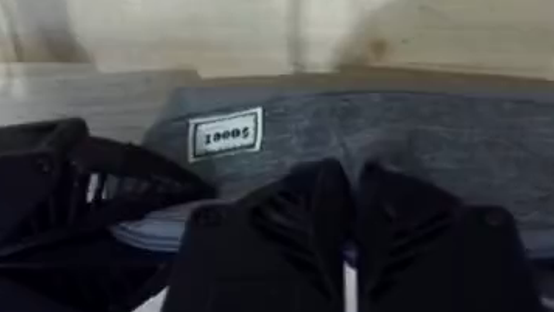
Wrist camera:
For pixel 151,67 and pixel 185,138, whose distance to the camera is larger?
pixel 151,67
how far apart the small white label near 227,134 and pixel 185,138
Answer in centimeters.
2.0
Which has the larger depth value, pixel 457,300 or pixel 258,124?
pixel 258,124
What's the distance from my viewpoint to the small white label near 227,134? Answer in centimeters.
25.8
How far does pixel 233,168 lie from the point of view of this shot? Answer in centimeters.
24.8
